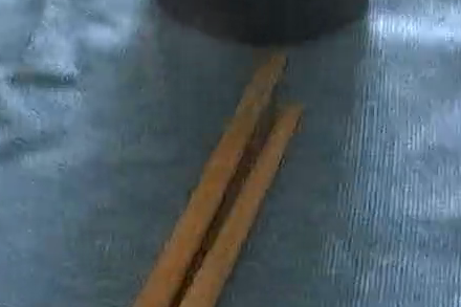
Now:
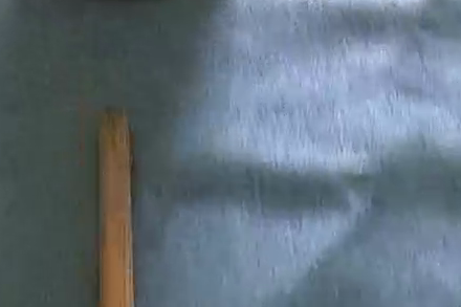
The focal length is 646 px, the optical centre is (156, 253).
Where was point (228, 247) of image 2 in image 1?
[418, 289]
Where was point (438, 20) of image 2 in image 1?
out of view
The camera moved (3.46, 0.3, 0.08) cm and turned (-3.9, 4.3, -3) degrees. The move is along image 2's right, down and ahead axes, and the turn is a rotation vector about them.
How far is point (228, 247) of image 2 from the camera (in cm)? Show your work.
In image 1: (418, 289)
Lens distortion: too large to triangulate
Depth ≈ 15.0 cm
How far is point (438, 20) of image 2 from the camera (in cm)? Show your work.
In image 1: out of view, so can't triangulate
Depth ≈ 18.4 cm
